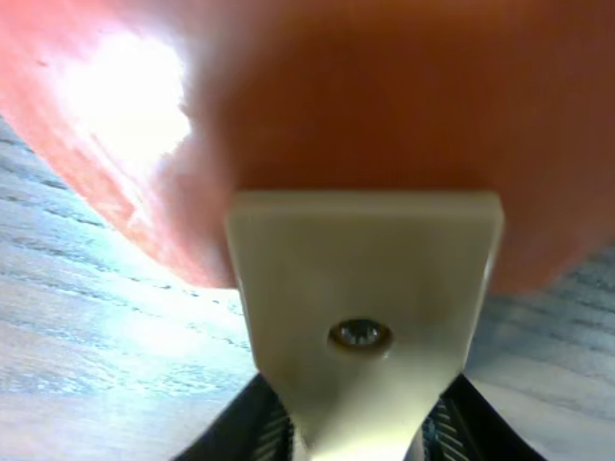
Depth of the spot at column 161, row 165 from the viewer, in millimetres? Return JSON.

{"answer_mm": 70}

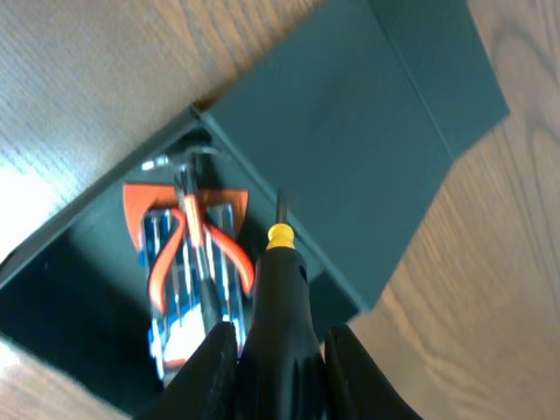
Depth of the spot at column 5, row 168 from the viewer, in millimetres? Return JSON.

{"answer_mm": 271}

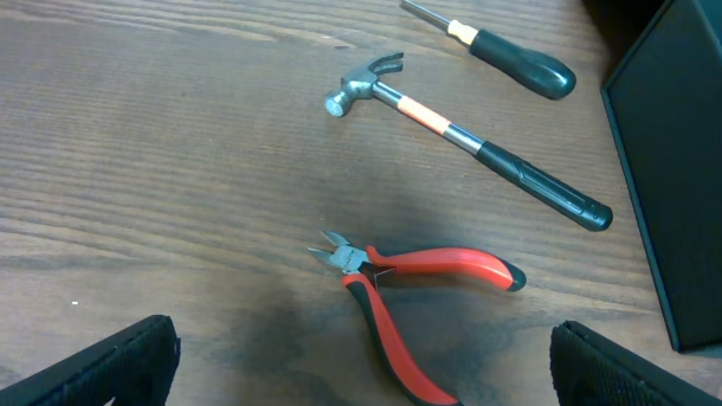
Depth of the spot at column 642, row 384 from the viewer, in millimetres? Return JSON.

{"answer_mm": 64}

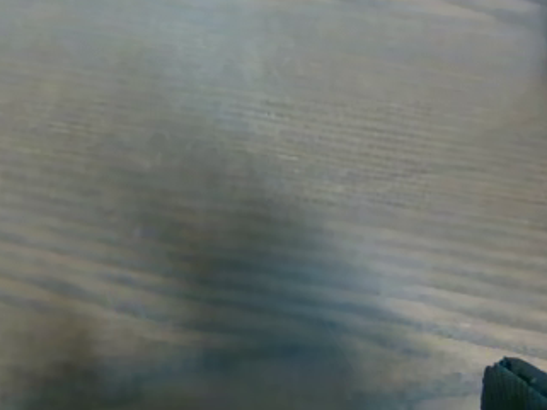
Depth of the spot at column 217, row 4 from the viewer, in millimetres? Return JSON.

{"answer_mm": 274}

